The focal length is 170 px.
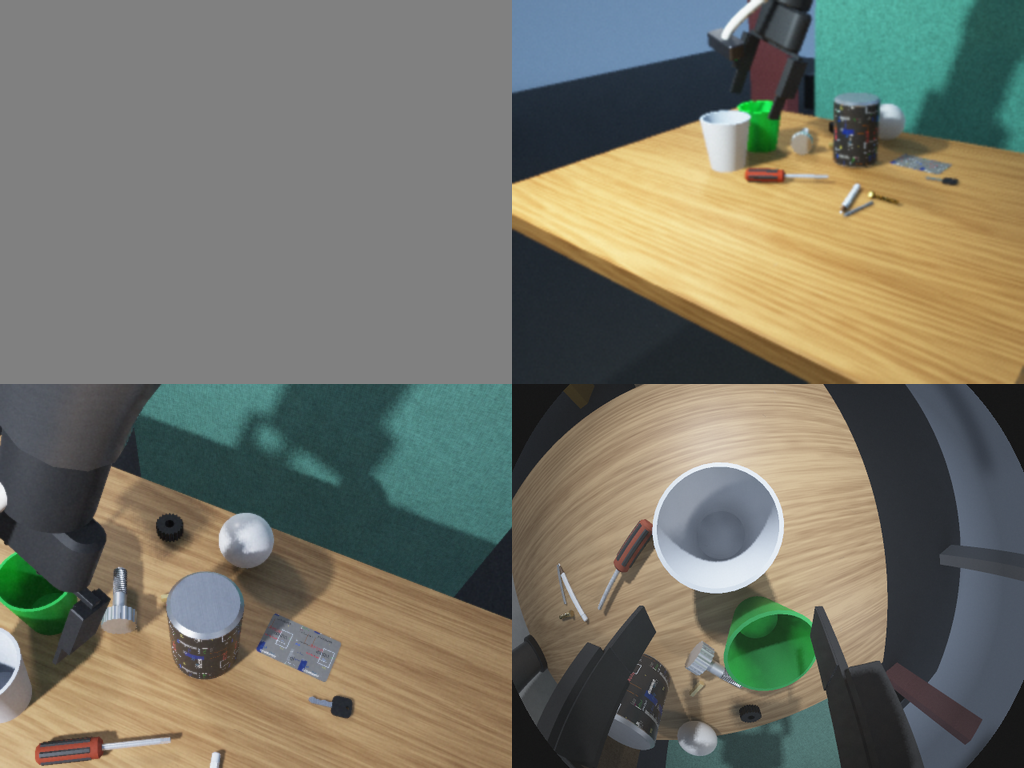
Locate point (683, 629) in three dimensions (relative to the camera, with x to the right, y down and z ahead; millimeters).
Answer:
(-99, 62, 178)

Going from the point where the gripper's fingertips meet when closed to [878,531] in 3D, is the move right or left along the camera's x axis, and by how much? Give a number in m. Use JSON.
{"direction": "right", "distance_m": 0.201}

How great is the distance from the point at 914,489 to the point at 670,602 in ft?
7.476

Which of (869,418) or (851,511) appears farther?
(869,418)

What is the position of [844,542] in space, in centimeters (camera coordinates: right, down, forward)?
(10.2, -4.5, 21.1)

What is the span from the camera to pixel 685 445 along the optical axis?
14.3 cm

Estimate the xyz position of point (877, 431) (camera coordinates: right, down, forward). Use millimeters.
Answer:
(1088, -1438, 1027)

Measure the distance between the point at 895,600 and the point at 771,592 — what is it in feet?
5.608

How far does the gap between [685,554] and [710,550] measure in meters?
0.049

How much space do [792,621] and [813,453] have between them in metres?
0.210

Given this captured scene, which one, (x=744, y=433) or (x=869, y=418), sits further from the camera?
(x=869, y=418)

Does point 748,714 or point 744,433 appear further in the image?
point 748,714

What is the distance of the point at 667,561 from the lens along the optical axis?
8.9 centimetres

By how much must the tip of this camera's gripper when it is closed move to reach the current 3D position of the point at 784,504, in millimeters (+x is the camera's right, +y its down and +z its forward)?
(45, -109, 91)

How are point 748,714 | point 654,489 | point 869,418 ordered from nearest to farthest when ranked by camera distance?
1. point 654,489
2. point 748,714
3. point 869,418

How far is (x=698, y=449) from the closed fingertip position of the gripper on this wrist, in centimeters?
18.9

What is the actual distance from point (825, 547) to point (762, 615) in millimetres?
134

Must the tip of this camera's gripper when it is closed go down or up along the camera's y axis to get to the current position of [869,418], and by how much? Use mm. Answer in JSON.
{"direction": "up", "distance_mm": 1631}

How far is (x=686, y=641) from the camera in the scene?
0.181 metres

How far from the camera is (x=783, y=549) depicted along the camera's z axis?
192 mm

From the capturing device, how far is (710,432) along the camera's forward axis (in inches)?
5.77

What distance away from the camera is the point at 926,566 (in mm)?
1460

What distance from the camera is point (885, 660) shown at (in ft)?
4.925

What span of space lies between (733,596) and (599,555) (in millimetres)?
180

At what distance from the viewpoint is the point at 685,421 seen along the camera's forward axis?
5.28 inches

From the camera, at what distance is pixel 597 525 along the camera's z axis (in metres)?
0.130

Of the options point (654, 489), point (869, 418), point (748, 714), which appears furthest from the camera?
point (869, 418)
